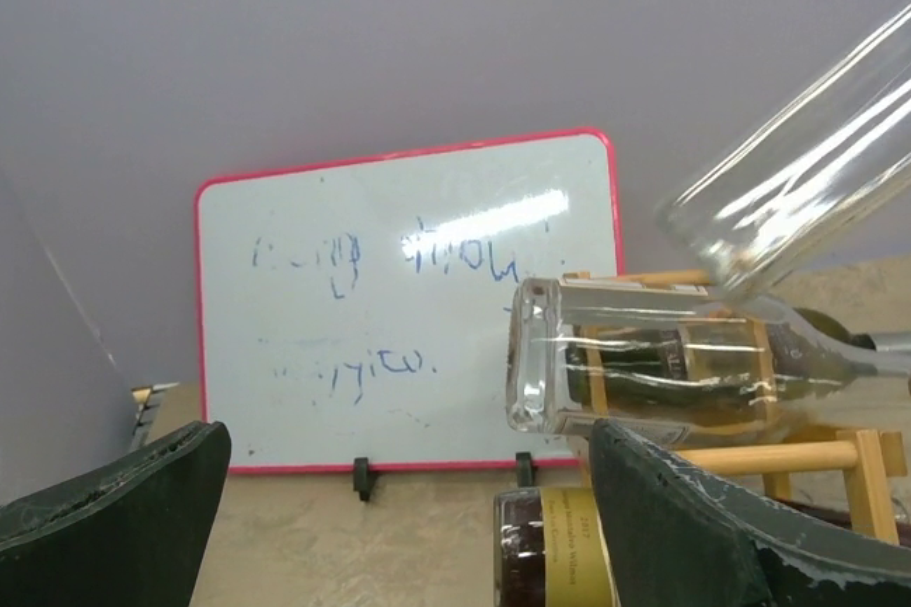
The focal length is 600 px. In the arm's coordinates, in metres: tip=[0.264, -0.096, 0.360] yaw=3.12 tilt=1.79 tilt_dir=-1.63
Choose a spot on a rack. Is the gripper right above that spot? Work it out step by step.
Rack: pixel (866, 459)
Where the gripper would land: below the image
Gap right in the image ≈ 0.179 m
Gap up in the image ≈ 0.072 m
Image right, in the arm's axes = (cos(yaw), sin(yaw)) = (cos(3.12), sin(3.12)) = (-1.000, 0.022)
Image up, in the arm's axes = (-sin(yaw), cos(yaw)) = (-0.022, -1.000)
Move = gap right × image right + gap up × image up = 0.179 × (-1.000, 0.022) + 0.072 × (-0.022, -1.000) = (-0.181, -0.068) m
Goal = tip + move = (0.264, -0.096) + (-0.181, -0.068) = (0.083, -0.164) m
Distance to move = √((-0.181)² + (-0.068)²) = 0.193 m
Lined up (within 0.02 m)? 0.193 ≥ 0.02, so no
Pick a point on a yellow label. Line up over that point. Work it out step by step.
Yellow label: pixel (557, 557)
Where the gripper would land: below the image
Gap right in the image ≈ 0.044 m
Gap up in the image ≈ 0.071 m
Image right, in the arm's axes = (cos(yaw), sin(yaw)) = (cos(3.12), sin(3.12)) = (-1.000, 0.022)
Image up, in the arm's axes = (-sin(yaw), cos(yaw)) = (-0.022, -1.000)
Move = gap right × image right + gap up × image up = 0.044 × (-1.000, 0.022) + 0.071 × (-0.022, -1.000) = (-0.046, -0.070) m
Goal = tip + move = (0.264, -0.096) + (-0.046, -0.070) = (0.218, -0.166) m
Distance to move = √((-0.046)² + (-0.070)²) = 0.084 m
Lined up before moving (within 0.02 m)? 0.084 ≥ 0.02, so no
